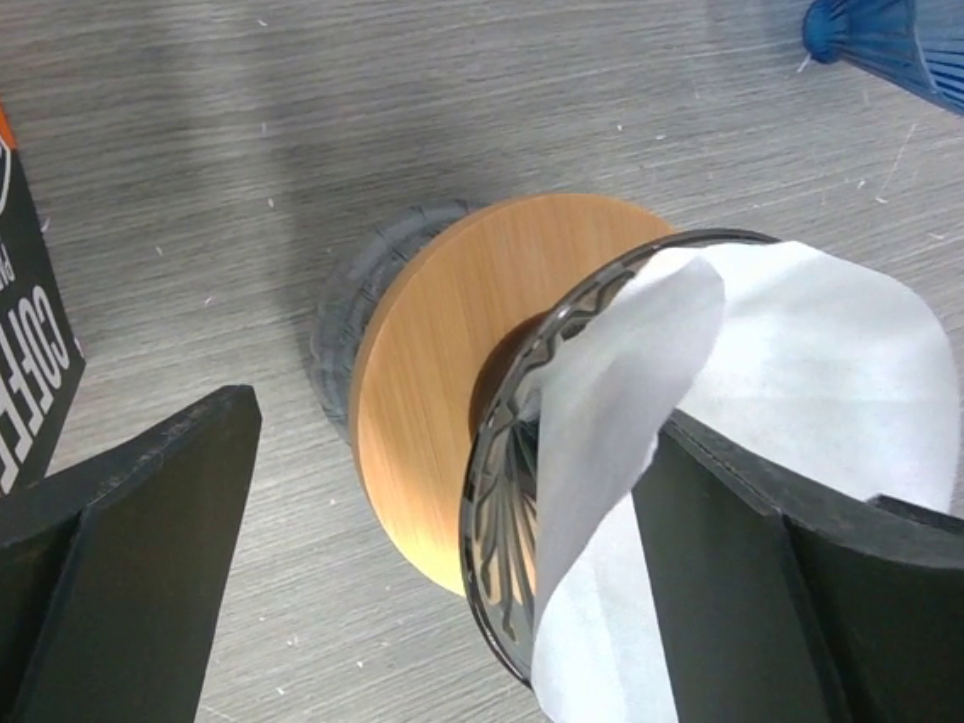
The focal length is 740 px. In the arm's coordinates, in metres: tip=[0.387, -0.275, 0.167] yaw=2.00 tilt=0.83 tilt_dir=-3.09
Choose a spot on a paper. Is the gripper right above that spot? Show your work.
Paper: at (815, 367)
Where the gripper would land: (379, 373)
Gap right in the image ≈ 0.071 m
Gap up in the image ≈ 0.008 m
Image right, in the arm's axes = (cos(yaw), sin(yaw)) = (cos(2.00), sin(2.00)) = (-0.416, 0.909)
Image up, in the arm's axes = (-sin(yaw), cos(yaw)) = (-0.909, -0.416)
Move = gap right * image right + gap up * image up = 0.071 * (-0.416, 0.909) + 0.008 * (-0.909, -0.416) = (-0.037, 0.061) m
Goal = tip + move = (0.387, -0.275) + (-0.037, 0.061) = (0.350, -0.214) m
Length of the move = sqrt((-0.037)^2 + 0.061^2) = 0.071 m
Lined up (within 0.02 m)? 0.071 >= 0.02, so no
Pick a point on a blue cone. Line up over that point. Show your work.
Blue cone: at (959, 11)
Where the gripper would land: (379, 373)
Gap right in the image ≈ 0.268 m
Gap up in the image ≈ 0.128 m
Image right, in the arm's axes = (cos(yaw), sin(yaw)) = (cos(2.00), sin(2.00)) = (-0.416, 0.909)
Image up, in the arm's axes = (-sin(yaw), cos(yaw)) = (-0.909, -0.416)
Move = gap right * image right + gap up * image up = 0.268 * (-0.416, 0.909) + 0.128 * (-0.909, -0.416) = (-0.228, 0.190) m
Goal = tip + move = (0.387, -0.275) + (-0.228, 0.190) = (0.159, -0.085) m
Length of the move = sqrt((-0.228)^2 + 0.190^2) = 0.297 m
Lined up before the move (within 0.02 m)? 0.297 >= 0.02, so no
